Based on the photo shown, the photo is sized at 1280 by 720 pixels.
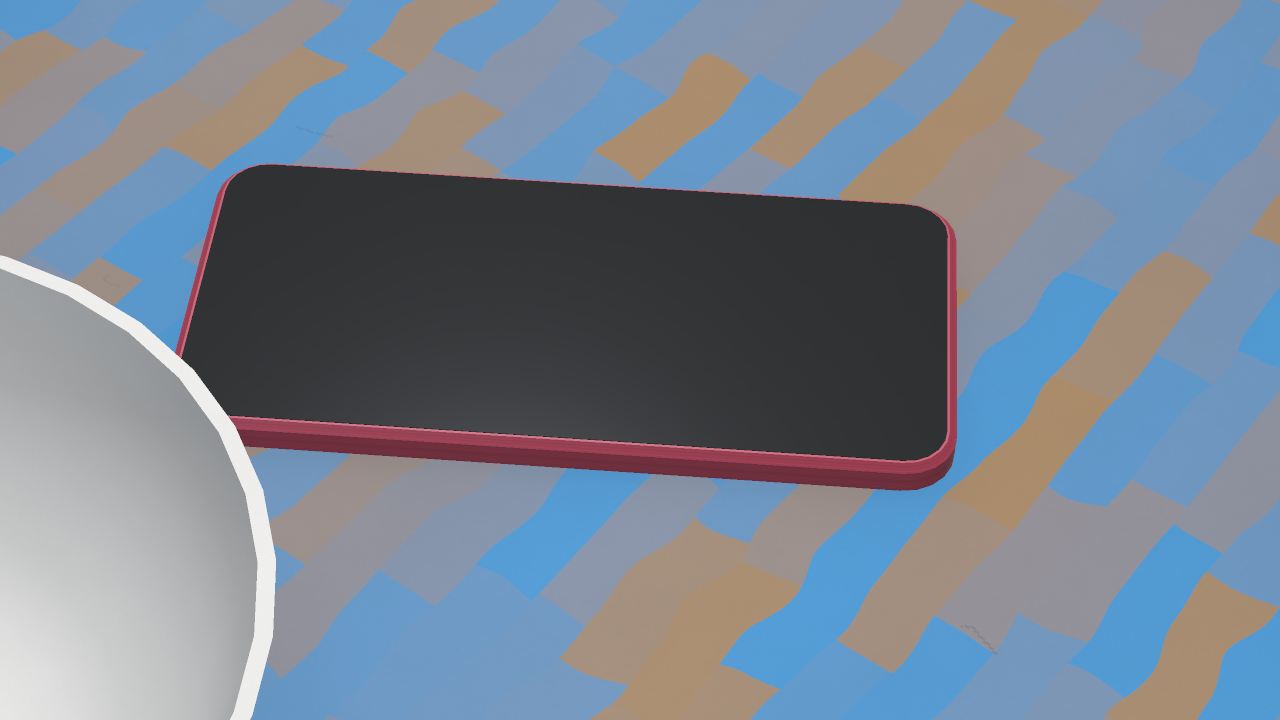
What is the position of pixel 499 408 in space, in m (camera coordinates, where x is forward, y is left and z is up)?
(0.525, 0.027, -0.009)

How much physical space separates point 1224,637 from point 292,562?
6.86 inches

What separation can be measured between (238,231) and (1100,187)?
184 mm

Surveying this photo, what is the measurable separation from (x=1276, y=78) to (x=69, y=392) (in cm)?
28.2

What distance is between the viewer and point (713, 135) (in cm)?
59.1

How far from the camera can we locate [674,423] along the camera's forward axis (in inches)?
20.59

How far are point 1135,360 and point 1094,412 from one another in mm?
17

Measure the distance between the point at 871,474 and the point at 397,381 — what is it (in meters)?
0.094

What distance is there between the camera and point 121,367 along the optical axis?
478 millimetres

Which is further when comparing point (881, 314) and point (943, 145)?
point (943, 145)

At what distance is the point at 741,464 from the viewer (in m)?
0.519

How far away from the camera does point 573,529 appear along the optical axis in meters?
0.515

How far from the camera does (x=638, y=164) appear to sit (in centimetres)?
58.5

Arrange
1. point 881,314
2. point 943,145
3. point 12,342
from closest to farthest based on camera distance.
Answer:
1. point 12,342
2. point 881,314
3. point 943,145

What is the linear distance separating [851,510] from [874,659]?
0.035 m

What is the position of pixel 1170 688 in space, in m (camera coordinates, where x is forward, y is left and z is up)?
(0.492, -0.097, -0.060)

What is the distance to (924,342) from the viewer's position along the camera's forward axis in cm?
53.8

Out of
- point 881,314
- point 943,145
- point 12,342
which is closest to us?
point 12,342

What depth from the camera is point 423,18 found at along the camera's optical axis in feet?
2.024

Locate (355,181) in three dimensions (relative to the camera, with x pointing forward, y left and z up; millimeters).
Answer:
(568, 60, 38)

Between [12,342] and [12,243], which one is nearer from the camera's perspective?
[12,342]

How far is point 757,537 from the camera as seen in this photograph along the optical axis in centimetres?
51.5
